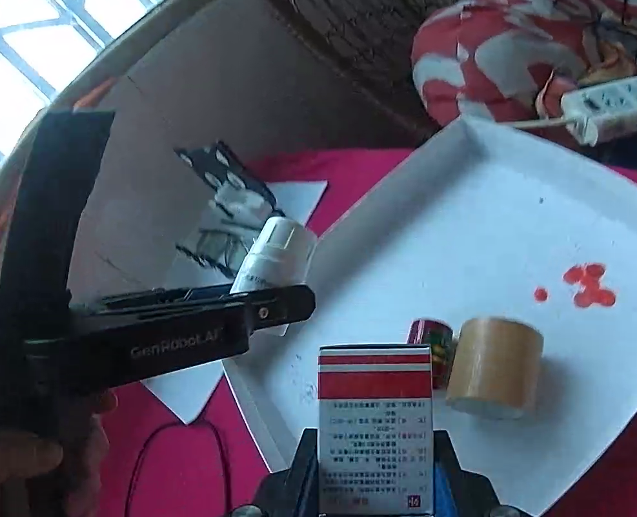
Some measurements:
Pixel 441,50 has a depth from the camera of 35.3 cm.
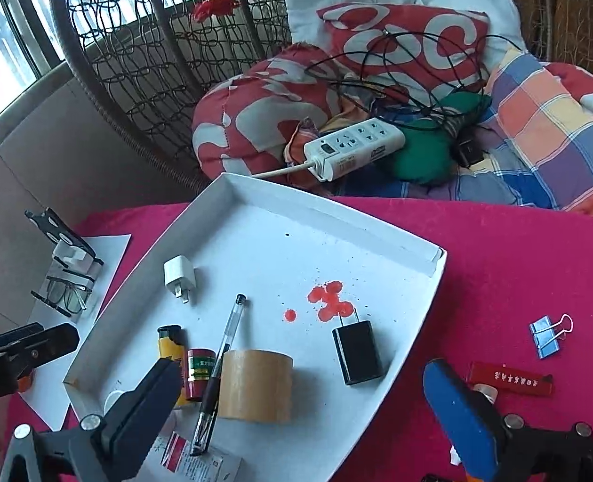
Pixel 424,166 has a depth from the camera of 33.2 cm.
